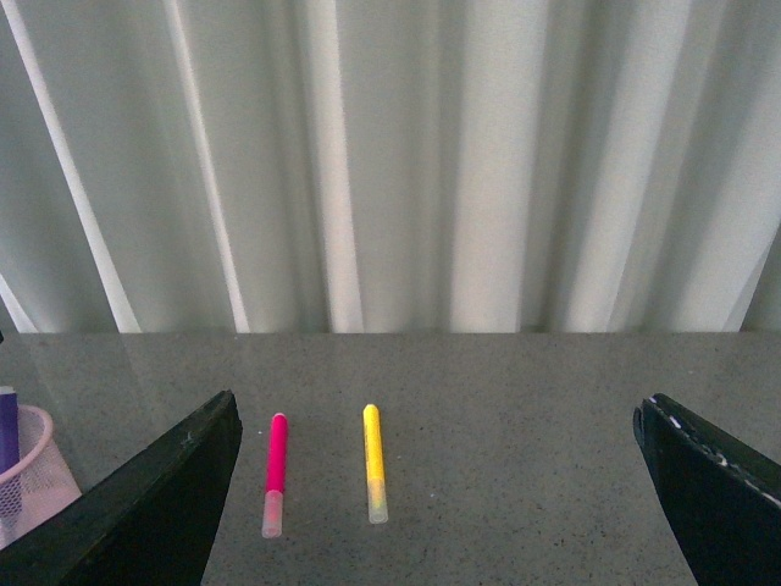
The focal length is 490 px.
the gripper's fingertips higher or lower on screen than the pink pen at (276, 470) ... higher
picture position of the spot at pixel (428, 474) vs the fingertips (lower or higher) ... lower
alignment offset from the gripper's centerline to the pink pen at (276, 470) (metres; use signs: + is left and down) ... +0.11, +0.28
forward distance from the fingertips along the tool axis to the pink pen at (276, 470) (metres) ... 0.22
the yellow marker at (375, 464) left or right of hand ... left
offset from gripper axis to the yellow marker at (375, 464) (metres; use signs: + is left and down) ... +0.02, +0.28
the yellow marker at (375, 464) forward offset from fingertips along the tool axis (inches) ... 9
